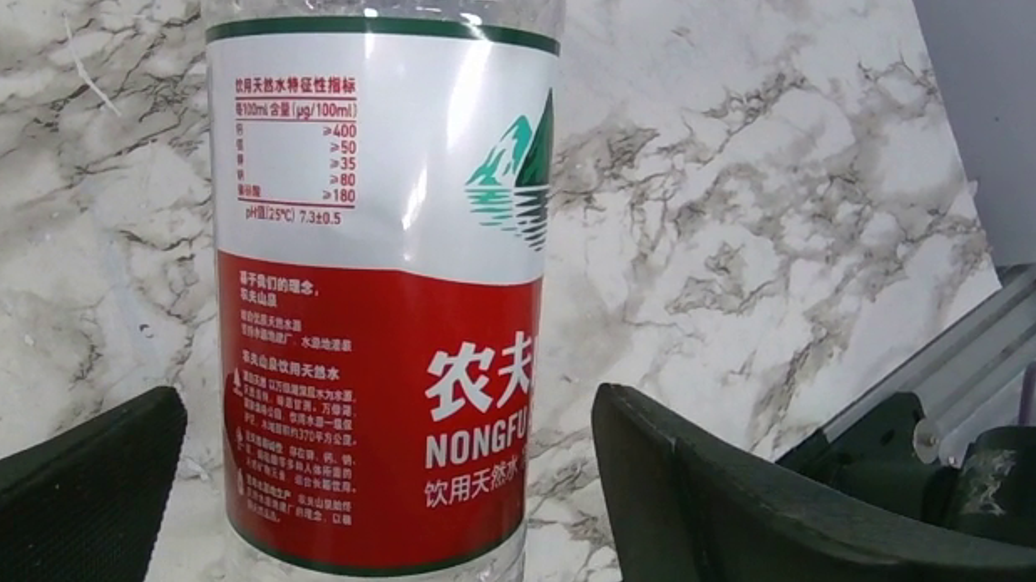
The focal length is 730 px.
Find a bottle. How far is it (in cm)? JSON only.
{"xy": [382, 0], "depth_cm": 10.9}
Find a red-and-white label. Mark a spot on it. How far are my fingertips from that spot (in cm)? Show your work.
Where the fingertips would meet: pixel (386, 400), depth ≈ 14.9 cm
Red-and-white label: pixel (377, 124), depth ≈ 11.0 cm
Forward = object depth - fingertip depth = 11.0 - 14.9 = -3.9 cm
Right of the fingertips ≈ 0.1 cm
Down from the fingertips ≈ -4.7 cm
Distance = √(forward² + right² + down²) = √((-3.9)² + 0.1² + (-4.7)²) = 6.1 cm
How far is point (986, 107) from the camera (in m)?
0.56
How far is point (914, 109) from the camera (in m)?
0.53
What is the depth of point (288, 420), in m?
0.12
